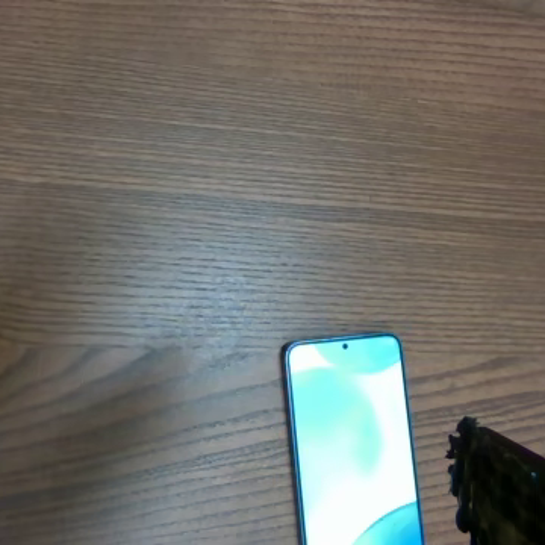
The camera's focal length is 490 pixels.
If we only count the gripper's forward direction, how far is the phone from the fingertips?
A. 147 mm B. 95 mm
A
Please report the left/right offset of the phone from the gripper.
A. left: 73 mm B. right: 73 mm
B
